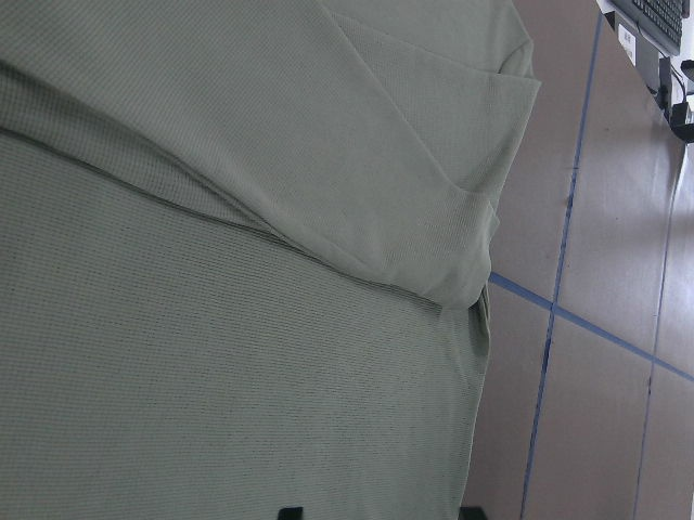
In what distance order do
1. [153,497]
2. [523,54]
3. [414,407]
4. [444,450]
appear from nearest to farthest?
[153,497]
[414,407]
[444,450]
[523,54]

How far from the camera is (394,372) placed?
1.282 ft

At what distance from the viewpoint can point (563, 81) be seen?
0.59 m

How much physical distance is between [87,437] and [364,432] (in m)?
0.19

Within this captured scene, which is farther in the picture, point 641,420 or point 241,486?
point 641,420

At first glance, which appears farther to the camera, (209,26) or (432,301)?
(432,301)

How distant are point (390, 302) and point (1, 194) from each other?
0.848 ft

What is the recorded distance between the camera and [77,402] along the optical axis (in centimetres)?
23.5

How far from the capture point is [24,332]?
0.22m

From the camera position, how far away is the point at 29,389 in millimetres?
222

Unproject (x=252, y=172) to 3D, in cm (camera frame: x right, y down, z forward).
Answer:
(-5.6, -5.3, 29.6)

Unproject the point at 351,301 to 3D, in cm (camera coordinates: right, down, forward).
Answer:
(0.3, 2.8, 35.8)

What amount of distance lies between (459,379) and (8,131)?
1.238 ft

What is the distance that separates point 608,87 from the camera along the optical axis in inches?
26.91

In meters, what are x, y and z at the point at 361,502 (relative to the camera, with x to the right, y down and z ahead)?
(0.010, 0.175, 0.369)

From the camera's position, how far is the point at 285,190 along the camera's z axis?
0.31 meters

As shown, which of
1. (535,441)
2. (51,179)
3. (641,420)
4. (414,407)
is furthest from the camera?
(641,420)

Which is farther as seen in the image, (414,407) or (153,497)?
(414,407)

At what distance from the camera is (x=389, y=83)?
1.235ft

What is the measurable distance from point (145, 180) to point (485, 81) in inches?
13.21

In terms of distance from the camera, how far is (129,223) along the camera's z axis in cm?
25.0

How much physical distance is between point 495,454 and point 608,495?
0.35 m

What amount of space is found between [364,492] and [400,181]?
0.768 feet
